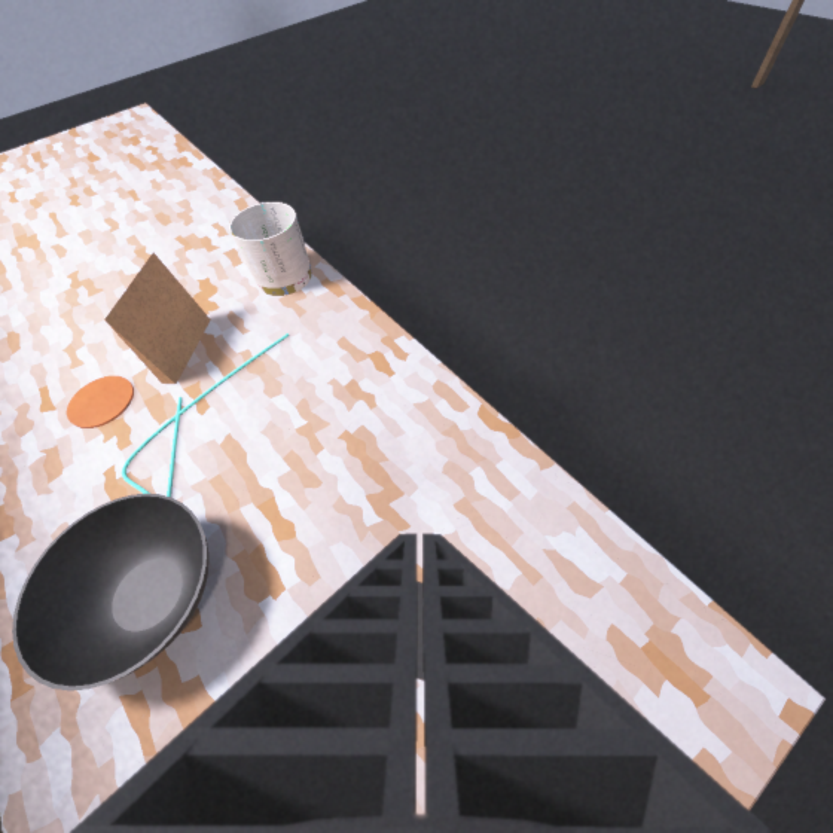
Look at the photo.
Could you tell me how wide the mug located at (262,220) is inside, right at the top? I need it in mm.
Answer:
91
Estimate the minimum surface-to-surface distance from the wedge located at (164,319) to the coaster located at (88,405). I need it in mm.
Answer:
37
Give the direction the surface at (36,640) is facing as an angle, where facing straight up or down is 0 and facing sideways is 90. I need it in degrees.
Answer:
67
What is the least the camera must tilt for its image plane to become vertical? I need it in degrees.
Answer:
56
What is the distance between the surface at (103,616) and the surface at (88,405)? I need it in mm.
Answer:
291
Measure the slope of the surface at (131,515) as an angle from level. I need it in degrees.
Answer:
62
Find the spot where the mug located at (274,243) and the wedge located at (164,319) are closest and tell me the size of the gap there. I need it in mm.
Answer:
88
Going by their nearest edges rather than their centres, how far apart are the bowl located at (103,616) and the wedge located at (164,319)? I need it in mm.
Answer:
196
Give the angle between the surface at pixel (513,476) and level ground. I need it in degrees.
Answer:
0
